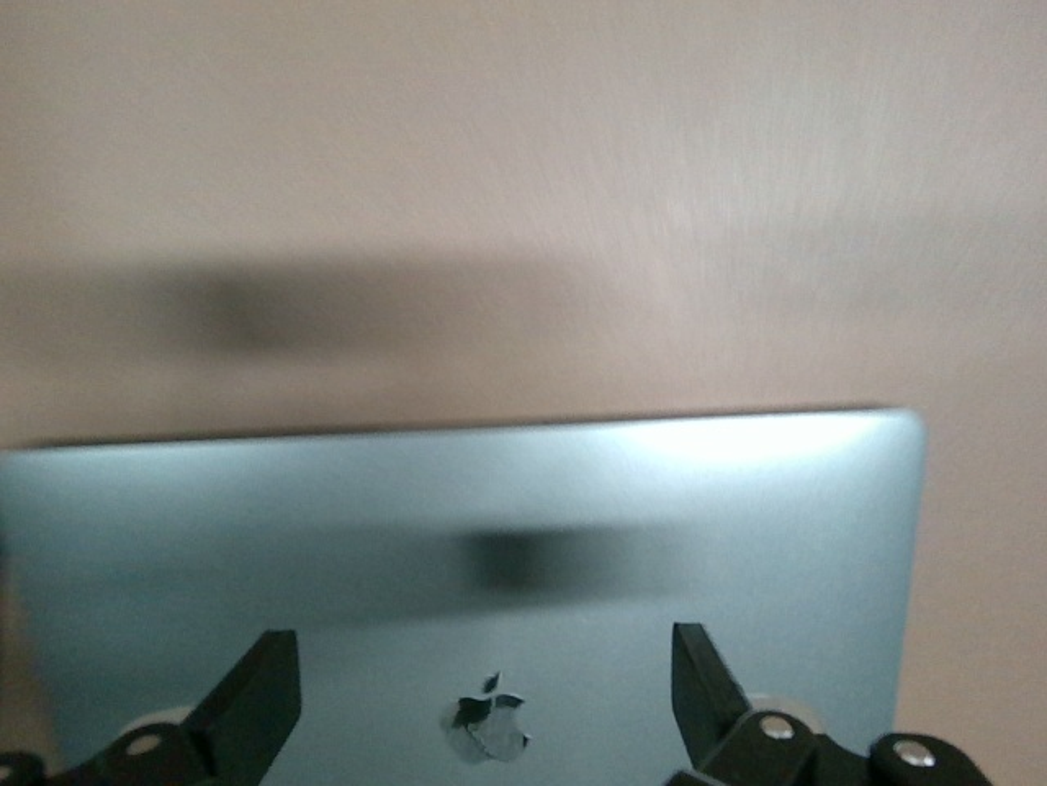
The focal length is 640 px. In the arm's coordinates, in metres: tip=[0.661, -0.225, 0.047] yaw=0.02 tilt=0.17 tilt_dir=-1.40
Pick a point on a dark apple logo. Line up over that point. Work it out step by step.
Dark apple logo: at (486, 726)
Spot straight below the gripper: (493, 547)
Error right in the image: about -0.005 m
Error up in the image: about -0.071 m
Image right, in the arm's axes = (cos(yaw), sin(yaw)) = (cos(0.02), sin(0.02)) = (1.000, 0.020)
Image up, in the arm's axes = (-sin(yaw), cos(yaw)) = (-0.020, 1.000)
Move = error right * image right + error up * image up = -0.005 * (1.000, 0.020) + (-0.071) * (-0.020, 1.000) = (-0.004, -0.071) m
Goal = tip + move = (0.661, -0.225) + (-0.004, -0.071) = (0.657, -0.296) m
Distance to move = sqrt((-0.004)^2 + (-0.071)^2) = 0.071 m
Lined up before the move (within 0.02 m)? 0.071 >= 0.02, so no
